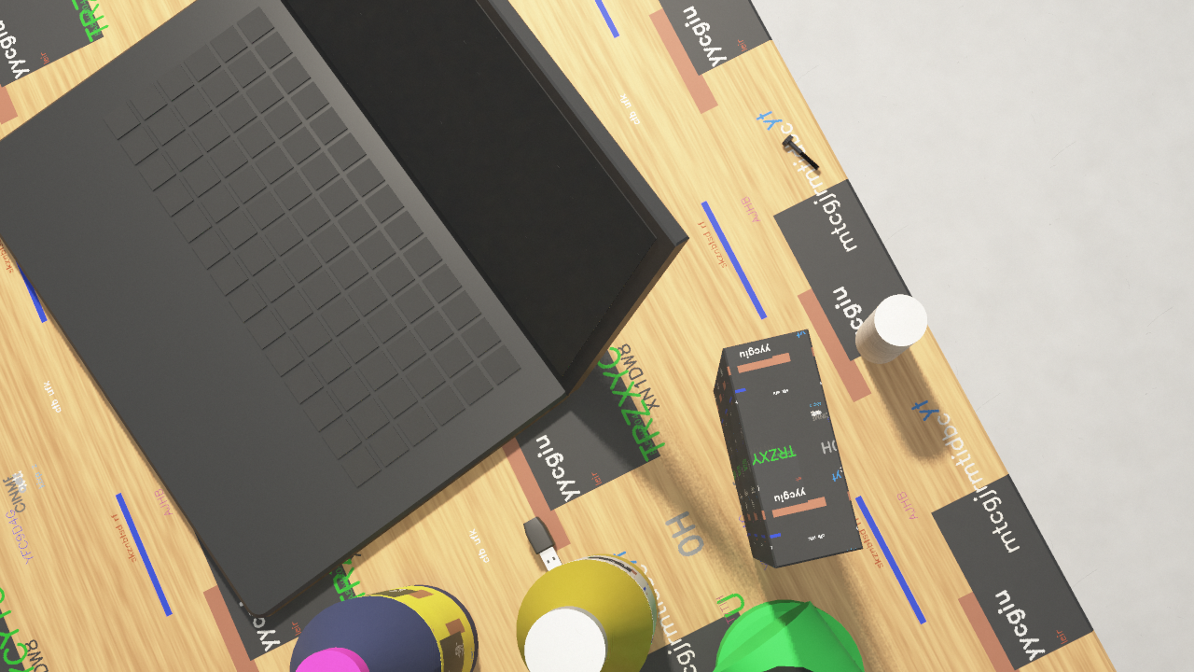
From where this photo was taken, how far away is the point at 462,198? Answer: 69.4 centimetres
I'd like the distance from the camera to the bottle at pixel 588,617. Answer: 48.4 centimetres
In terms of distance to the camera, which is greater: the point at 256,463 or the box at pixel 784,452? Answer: the point at 256,463
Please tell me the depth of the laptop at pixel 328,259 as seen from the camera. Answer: 73.6 centimetres
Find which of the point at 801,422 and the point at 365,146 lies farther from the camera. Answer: the point at 365,146
